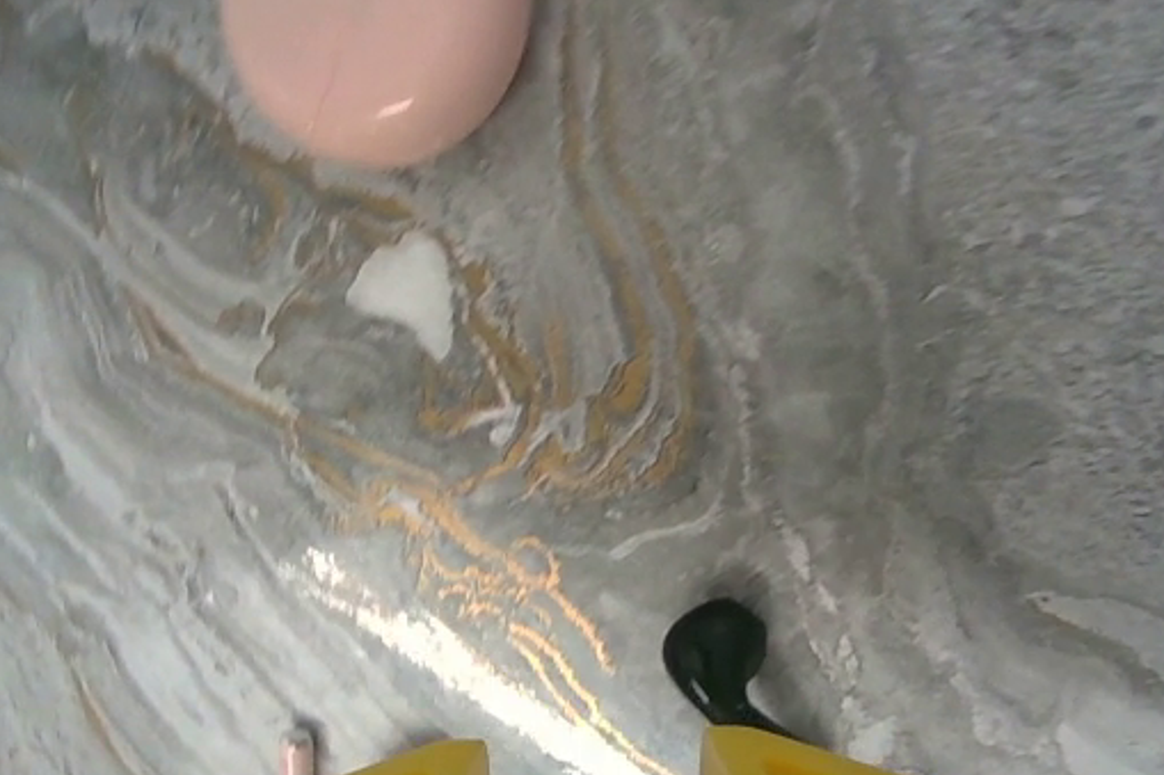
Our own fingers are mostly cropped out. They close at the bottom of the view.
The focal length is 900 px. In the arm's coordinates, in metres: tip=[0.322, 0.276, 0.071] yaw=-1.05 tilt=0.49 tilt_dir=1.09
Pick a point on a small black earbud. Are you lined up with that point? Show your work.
Small black earbud: at (714, 654)
Spot straight below the gripper: (679, 644)
Gap right in the image ≈ 0.005 m
Gap up in the image ≈ -0.001 m
Image right, in the arm's axes = (cos(yaw), sin(yaw)) = (cos(-1.05), sin(-1.05)) = (0.498, -0.867)
Image up, in the arm's axes = (-sin(yaw), cos(yaw)) = (0.867, 0.498)
Move = gap right × image right + gap up × image up = 0.005 × (0.498, -0.867) + (-0.001) × (0.867, 0.498) = (0.002, -0.005) m
Target = tip + move = (0.322, 0.276) + (0.002, -0.005) = (0.324, 0.271) m
Length of the move = √(0.002² + (-0.005)²) = 0.005 m
Lined up (within 0.02 m)? 0.005 < 0.02, so yes
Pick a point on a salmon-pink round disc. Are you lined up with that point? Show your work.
Salmon-pink round disc: at (376, 12)
Spot straight below the gripper: (679, 644)
Gap right in the image ≈ -0.039 m
Gap up in the image ≈ 0.095 m
Image right, in the arm's axes = (cos(yaw), sin(yaw)) = (cos(-1.05), sin(-1.05)) = (0.498, -0.867)
Image up, in the arm's axes = (-sin(yaw), cos(yaw)) = (0.867, 0.498)
Move = gap right × image right + gap up × image up = -0.039 × (0.498, -0.867) + 0.095 × (0.867, 0.498) = (0.063, 0.081) m
Target = tip + move = (0.322, 0.276) + (0.063, 0.081) = (0.385, 0.357) m
Length of the move = √(0.063² + 0.081²) = 0.103 m
Lined up (within 0.02 m)? 0.103 ≥ 0.02, so no
